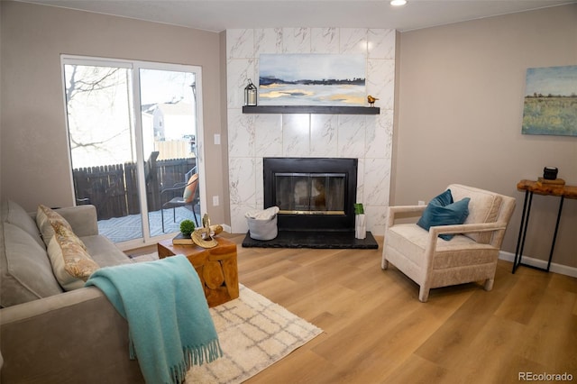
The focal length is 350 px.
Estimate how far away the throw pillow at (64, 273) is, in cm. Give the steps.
Edge pixels: (47, 246), (87, 279)
Real size: about 25.7 cm
Size in the image = sqrt((87 - 47)^2 + (279 - 246)^2) = 52 px
Distance from the camera = focal length * real size / size in the image = 350 * 25.7 / 52 = 173.0 cm
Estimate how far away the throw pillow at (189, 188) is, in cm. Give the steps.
Edge pixels: (194, 173), (186, 203)
Real size: about 38.6 cm
Size in the image = sqrt((194 - 186)^2 + (203 - 173)^2) = 31 px
Distance from the camera = focal length * real size / size in the image = 350 * 38.6 / 31 = 435.8 cm
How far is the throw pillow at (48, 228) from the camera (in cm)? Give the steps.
Edge pixels: (41, 205), (46, 245)
Real size: about 28.9 cm
Size in the image = sqrt((46 - 41)^2 + (245 - 205)^2) = 40 px
Distance from the camera = focal length * real size / size in the image = 350 * 28.9 / 40 = 252.9 cm
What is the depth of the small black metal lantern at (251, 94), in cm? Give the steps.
Edge pixels: (249, 79), (248, 106)
Real size: about 32.2 cm
Size in the image = sqrt((249 - 248)^2 + (106 - 79)^2) = 27 px
Distance from the camera = focal length * real size / size in the image = 350 * 32.2 / 27 = 417.4 cm
